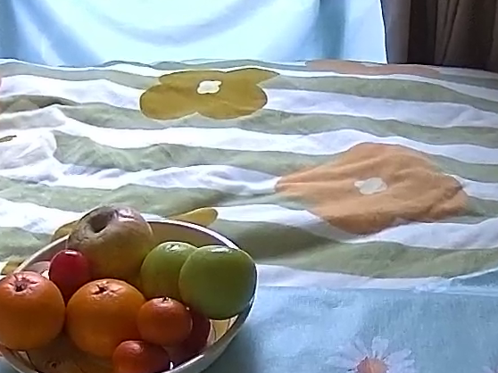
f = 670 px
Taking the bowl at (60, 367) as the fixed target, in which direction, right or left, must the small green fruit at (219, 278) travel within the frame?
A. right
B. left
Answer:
B.
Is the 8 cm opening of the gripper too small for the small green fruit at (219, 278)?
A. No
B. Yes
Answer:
A.
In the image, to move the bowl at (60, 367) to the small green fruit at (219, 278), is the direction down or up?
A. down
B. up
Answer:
B.
